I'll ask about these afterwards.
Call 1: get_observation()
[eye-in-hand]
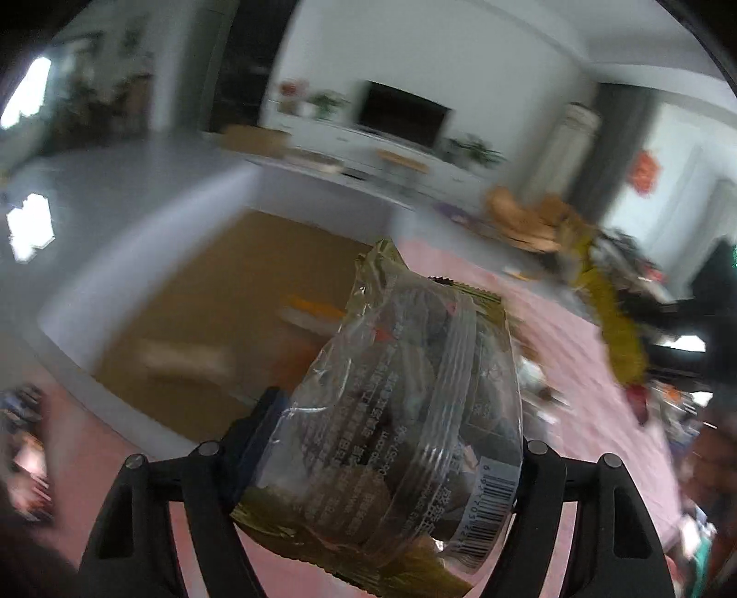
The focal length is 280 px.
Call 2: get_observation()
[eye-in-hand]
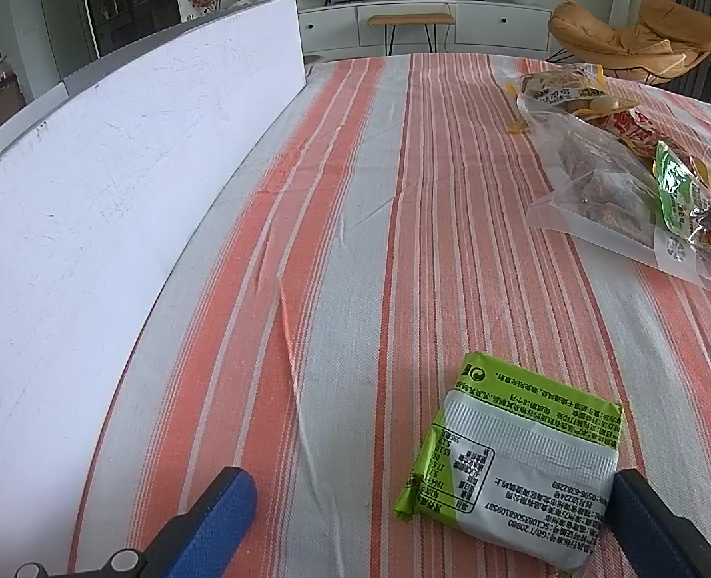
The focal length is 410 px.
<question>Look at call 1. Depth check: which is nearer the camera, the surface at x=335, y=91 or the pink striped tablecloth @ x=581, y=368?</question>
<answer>The pink striped tablecloth @ x=581, y=368, by the look of it.</answer>
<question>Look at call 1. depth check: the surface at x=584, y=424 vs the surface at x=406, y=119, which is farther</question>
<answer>It's the surface at x=406, y=119.</answer>
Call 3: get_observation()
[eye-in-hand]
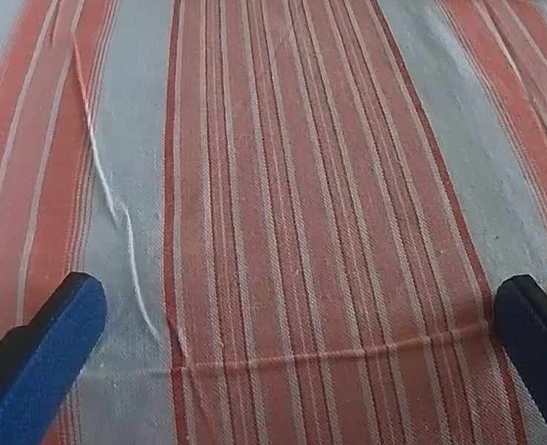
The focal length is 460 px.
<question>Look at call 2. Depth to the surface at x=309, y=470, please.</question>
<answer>Maybe 0.11 m.</answer>
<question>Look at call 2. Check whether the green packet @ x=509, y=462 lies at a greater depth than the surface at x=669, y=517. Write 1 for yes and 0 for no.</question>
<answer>1</answer>
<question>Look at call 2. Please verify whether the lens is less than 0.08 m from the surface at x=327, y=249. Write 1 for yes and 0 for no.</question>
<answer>0</answer>
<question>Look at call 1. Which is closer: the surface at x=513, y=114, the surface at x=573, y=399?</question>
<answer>The surface at x=573, y=399 is closer to the camera.</answer>
